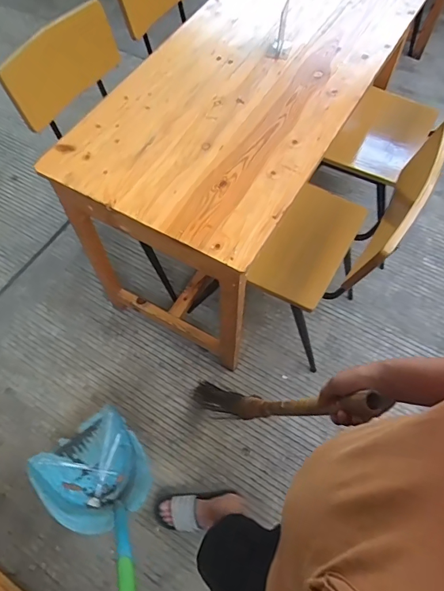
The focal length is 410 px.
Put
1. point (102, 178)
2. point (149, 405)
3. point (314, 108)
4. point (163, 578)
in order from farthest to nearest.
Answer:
point (149, 405) → point (163, 578) → point (314, 108) → point (102, 178)

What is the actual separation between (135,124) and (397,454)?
1.007 meters

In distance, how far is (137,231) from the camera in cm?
95.4

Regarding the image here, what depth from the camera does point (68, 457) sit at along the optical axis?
110.6 centimetres

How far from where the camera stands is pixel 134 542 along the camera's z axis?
1241mm

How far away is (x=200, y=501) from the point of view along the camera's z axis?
48.39 inches

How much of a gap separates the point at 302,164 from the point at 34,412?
3.992 ft

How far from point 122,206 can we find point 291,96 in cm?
55.1

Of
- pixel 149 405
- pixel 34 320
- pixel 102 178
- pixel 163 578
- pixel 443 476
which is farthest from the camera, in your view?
pixel 34 320

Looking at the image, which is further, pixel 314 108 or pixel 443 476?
pixel 314 108

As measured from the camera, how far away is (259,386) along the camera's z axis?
1.472m

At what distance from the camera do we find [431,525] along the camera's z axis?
0.267 metres

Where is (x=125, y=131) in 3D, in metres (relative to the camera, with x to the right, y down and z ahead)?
(-0.253, -0.427, 1.053)

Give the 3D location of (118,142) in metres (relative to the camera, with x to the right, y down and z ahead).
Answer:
(-0.266, -0.392, 1.035)

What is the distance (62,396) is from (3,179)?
1246 mm

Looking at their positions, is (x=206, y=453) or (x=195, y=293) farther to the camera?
(x=195, y=293)

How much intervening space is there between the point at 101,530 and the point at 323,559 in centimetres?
88.6

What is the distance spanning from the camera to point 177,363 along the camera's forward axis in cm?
150.6

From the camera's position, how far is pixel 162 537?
1.257m

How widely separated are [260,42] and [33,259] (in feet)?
4.099

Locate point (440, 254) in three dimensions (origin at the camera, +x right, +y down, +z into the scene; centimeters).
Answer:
(91.6, -17.5, 176.2)

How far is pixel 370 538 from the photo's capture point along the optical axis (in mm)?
304
